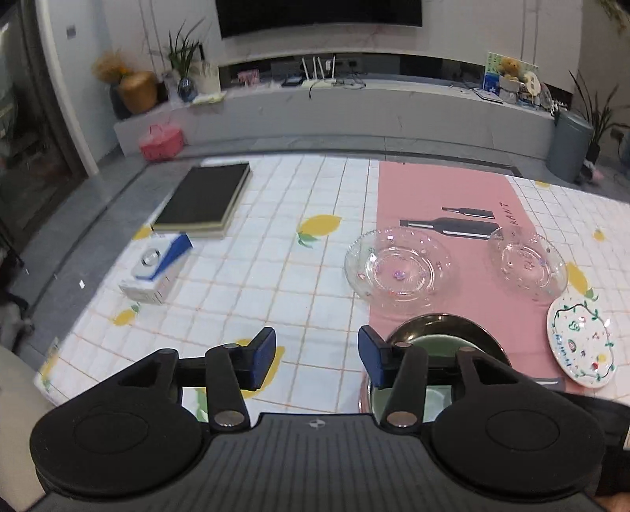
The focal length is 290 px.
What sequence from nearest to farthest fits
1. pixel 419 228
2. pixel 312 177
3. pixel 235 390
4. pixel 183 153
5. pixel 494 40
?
1. pixel 235 390
2. pixel 419 228
3. pixel 312 177
4. pixel 494 40
5. pixel 183 153

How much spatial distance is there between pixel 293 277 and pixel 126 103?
2169mm

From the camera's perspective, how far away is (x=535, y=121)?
1.209 meters

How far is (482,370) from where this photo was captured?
0.082 meters

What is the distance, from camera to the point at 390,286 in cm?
35.5

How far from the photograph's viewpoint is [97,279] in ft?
3.287

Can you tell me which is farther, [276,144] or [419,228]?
[276,144]

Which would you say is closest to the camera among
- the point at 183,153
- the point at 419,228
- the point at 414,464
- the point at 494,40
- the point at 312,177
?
the point at 414,464

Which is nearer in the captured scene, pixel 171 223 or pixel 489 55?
pixel 171 223

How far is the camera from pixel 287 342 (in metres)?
0.315

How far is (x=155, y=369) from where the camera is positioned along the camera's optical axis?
0.081 metres

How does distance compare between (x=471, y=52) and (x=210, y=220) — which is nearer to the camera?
(x=210, y=220)

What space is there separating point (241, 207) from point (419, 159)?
3.836 feet

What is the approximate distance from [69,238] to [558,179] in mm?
2839

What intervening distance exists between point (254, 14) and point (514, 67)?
1565 millimetres

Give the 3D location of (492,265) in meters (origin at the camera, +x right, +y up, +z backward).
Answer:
(0.249, -0.003, -0.361)

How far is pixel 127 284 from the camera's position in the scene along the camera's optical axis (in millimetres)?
356

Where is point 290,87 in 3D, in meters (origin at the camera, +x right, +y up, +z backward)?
(-0.144, 1.003, -1.464)

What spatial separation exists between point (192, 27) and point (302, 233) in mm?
1923

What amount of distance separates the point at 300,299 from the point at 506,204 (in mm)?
410

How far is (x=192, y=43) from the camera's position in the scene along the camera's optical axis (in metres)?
1.416

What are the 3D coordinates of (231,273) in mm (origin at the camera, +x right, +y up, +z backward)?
(-115, -13, -394)

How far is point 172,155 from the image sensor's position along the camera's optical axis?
168.9cm
